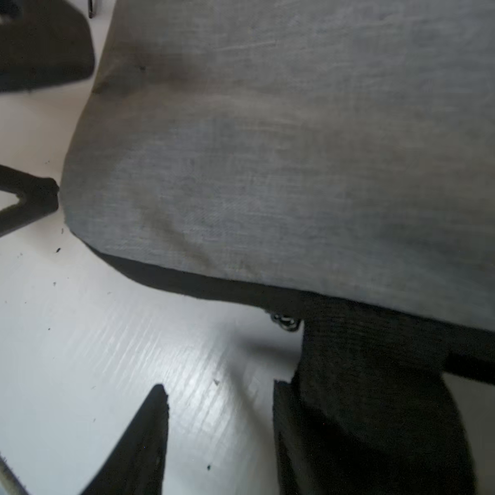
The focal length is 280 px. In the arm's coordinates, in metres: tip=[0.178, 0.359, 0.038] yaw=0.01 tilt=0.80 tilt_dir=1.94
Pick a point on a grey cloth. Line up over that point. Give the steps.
Grey cloth: at (360, 150)
Going straight down, the gripper lands at: (237, 384)
Error right in the picture ≈ 0.053 m
Error up in the picture ≈ 0.071 m
Picture right, in the arm's axes = (cos(yaw), sin(yaw)) = (cos(0.01), sin(0.01)) = (1.000, 0.010)
Picture up, in the arm's axes = (-sin(yaw), cos(yaw)) = (-0.010, 1.000)
Move = error right * picture right + error up * picture up = 0.053 * (1.000, 0.010) + 0.071 * (-0.010, 1.000) = (0.052, 0.072) m
New position = tip + move = (0.178, 0.359) + (0.052, 0.072) = (0.230, 0.431) m
Distance to move = sqrt(0.052^2 + 0.072^2) = 0.089 m
Lined up already (within 0.02 m)? 0.089 >= 0.02, so no
